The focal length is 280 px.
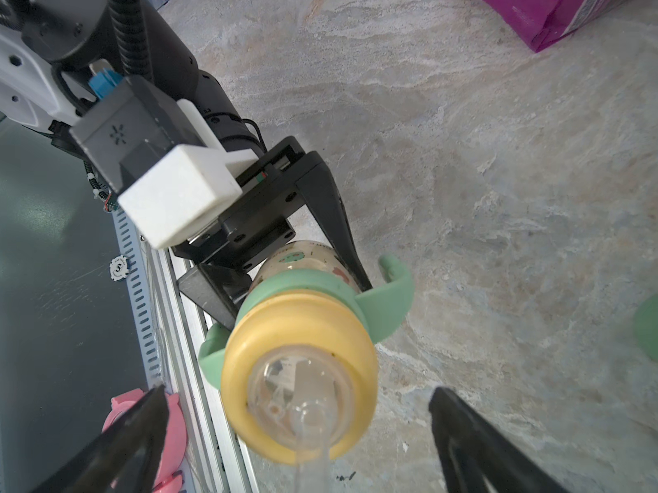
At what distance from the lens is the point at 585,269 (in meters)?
0.290

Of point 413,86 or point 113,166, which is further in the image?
point 413,86

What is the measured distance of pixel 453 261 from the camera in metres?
0.316

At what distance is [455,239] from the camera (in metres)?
0.318

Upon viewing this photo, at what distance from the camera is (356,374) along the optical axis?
9.3 cm

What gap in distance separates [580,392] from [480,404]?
0.086 meters

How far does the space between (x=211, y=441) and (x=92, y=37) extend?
39.9 centimetres

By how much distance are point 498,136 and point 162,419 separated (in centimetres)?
37.6

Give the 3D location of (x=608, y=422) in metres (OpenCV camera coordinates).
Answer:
(0.250, 0.148, 0.272)

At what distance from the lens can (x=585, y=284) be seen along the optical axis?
289 mm

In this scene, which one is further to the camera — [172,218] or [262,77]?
[262,77]

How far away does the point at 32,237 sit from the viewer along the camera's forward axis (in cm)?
47.2

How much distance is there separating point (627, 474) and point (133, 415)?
0.393 metres

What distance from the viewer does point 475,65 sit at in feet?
1.109

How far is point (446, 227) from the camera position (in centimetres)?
32.2

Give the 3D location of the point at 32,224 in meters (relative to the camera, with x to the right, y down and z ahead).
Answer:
(-0.562, -0.038, 0.476)

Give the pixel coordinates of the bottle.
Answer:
(304, 256)

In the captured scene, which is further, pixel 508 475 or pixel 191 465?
pixel 191 465
